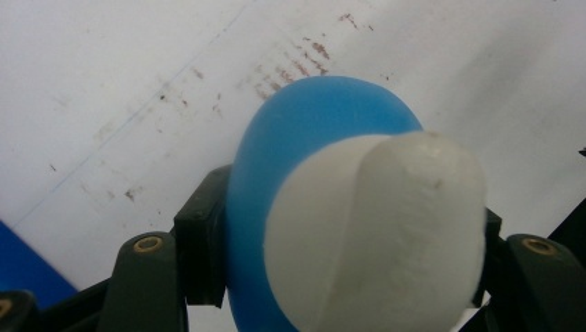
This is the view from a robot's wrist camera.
1. Say the depth of pixel [513, 145].
A: 112 cm B: 52 cm C: 24 cm
C: 24 cm
2. Say the depth of pixel [165, 85].
A: 22 cm B: 15 cm
A: 22 cm
3. Say the depth of pixel [364, 74].
A: 42 cm B: 133 cm C: 75 cm D: 23 cm
D: 23 cm
4. Say the depth of pixel [210, 40].
A: 42 cm B: 23 cm
B: 23 cm
5. Say the depth of pixel [21, 68].
A: 22 cm B: 13 cm
A: 22 cm
